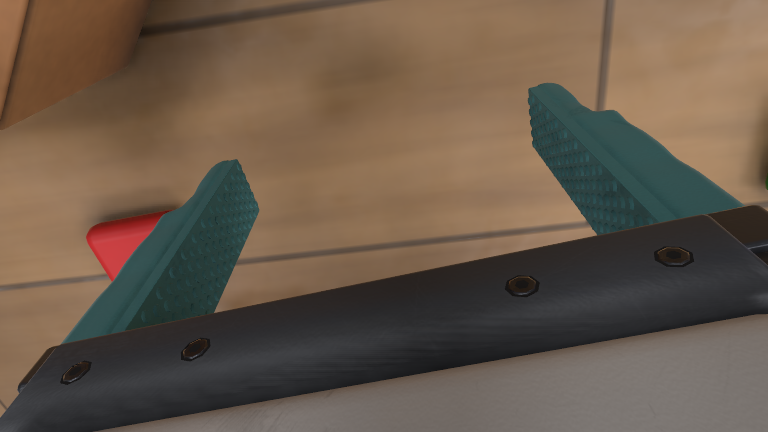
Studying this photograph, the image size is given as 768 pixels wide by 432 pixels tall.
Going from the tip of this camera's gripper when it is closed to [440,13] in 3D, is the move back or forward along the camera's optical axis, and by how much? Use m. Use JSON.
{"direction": "forward", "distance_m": 0.042}

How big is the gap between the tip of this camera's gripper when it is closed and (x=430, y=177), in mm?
90

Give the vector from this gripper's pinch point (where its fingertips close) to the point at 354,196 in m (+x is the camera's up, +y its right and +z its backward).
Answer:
(-0.013, -0.017, -0.093)

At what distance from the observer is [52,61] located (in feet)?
0.554

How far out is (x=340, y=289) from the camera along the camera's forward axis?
78 mm

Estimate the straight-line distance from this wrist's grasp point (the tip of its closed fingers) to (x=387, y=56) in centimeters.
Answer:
7.6

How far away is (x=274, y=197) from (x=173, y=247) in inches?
5.81

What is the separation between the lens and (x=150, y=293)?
0.115 m

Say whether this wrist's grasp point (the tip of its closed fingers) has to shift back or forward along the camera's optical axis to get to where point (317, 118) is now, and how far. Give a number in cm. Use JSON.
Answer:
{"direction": "forward", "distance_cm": 6.9}

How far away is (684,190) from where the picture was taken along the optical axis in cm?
9.5

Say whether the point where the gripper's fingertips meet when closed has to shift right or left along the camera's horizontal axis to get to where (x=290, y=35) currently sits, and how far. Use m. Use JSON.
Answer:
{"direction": "left", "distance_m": 0.046}

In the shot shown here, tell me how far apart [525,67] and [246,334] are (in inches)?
8.23

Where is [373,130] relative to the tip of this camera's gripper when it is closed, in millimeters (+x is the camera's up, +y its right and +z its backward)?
(22, -6, -72)

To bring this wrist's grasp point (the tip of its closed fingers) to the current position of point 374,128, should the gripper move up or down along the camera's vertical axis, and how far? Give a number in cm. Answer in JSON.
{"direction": "up", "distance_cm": 2.2}

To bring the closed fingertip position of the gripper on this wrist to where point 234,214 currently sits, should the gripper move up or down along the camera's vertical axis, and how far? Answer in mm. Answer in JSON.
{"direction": "down", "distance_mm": 24}

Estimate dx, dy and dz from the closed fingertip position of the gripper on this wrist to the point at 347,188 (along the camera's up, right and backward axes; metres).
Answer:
(-0.008, -0.021, -0.090)

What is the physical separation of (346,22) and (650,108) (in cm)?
16.1

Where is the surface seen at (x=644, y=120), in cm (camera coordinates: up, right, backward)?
(5.0, 13.7, -25.1)

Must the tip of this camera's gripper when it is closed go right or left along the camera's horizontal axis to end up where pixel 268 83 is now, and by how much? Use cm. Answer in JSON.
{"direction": "left", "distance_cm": 5.9}

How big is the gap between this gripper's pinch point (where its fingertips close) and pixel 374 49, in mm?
77
